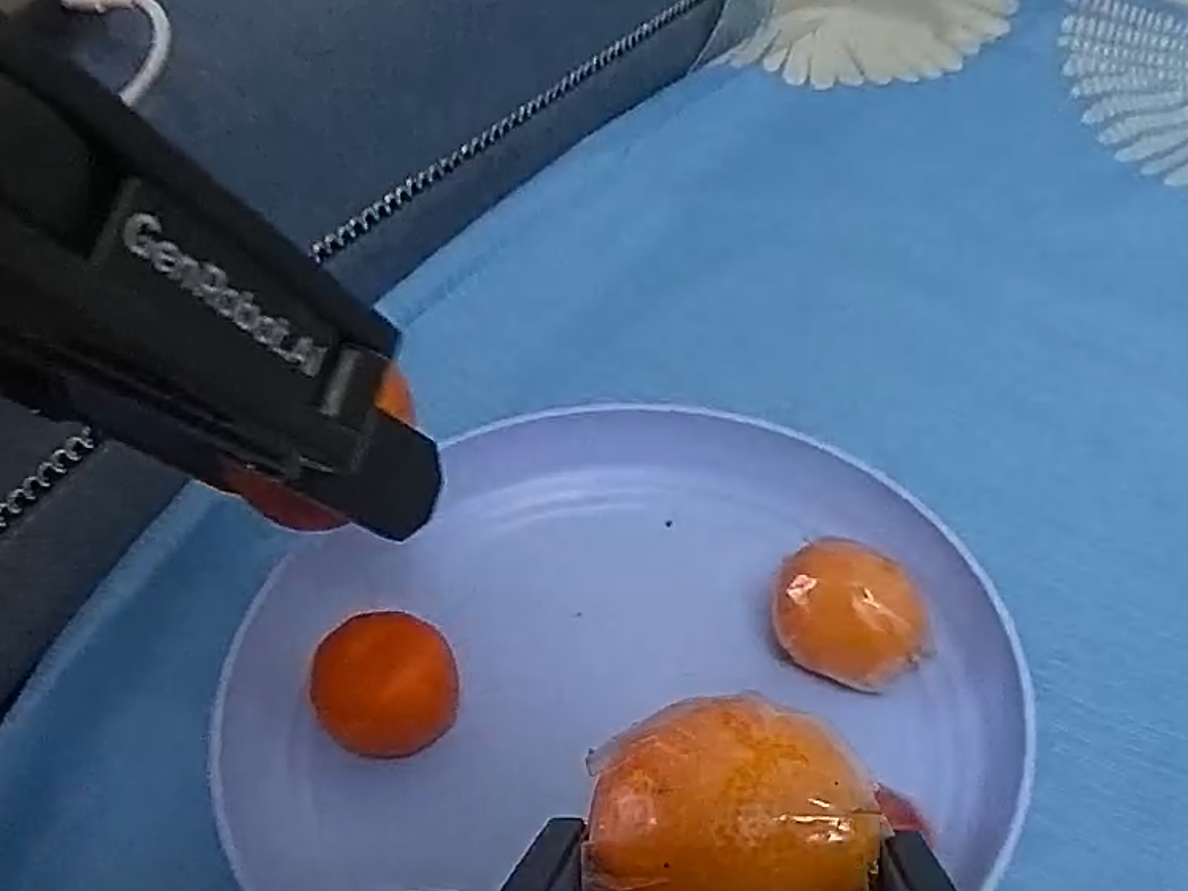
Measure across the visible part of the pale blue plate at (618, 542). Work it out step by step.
Physical span: about 19.9 cm
Edge pixels: (218, 691), (1015, 636)
Span in the image = sqrt((1015 - 218)^2 + (691 - 636)^2) = 799 px
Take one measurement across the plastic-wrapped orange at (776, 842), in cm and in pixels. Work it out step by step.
Physical span: about 3.3 cm
Edge pixels: (585, 853), (881, 837)
Span in the image = sqrt((881 - 585)^2 + (853 - 837)^2) = 296 px
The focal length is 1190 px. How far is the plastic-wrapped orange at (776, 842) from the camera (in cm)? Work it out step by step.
Depth = focal length * physical span / span in the image = 1190 * 3.3 / 296 = 13.3 cm
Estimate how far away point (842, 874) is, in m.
0.128
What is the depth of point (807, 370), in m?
0.396
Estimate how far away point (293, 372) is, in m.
0.127
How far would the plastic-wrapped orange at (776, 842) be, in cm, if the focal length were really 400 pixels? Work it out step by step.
Depth = focal length * physical span / span in the image = 400 * 3.3 / 296 = 4.5 cm
